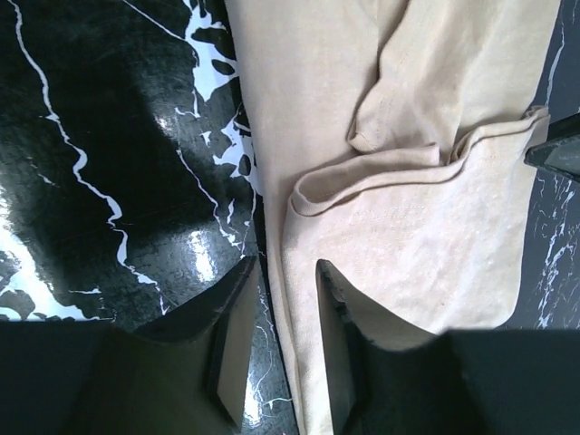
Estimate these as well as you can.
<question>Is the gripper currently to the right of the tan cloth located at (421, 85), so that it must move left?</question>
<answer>Nope</answer>
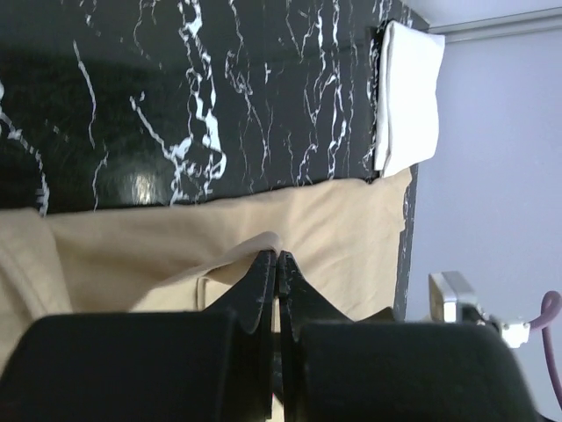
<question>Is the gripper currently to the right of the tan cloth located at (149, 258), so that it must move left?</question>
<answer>Yep</answer>
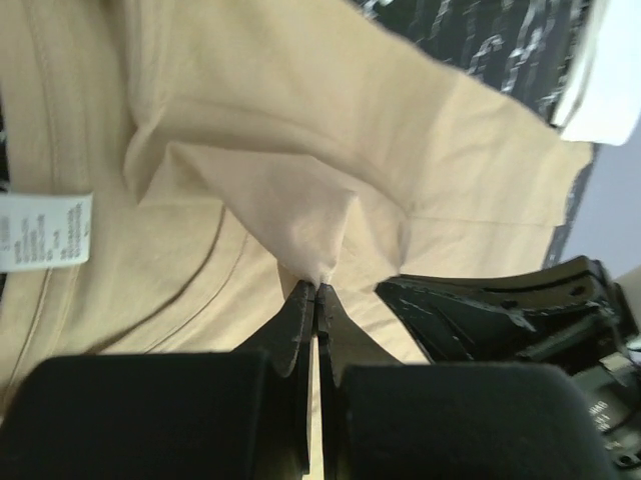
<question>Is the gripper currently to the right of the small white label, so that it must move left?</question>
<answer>Yep</answer>
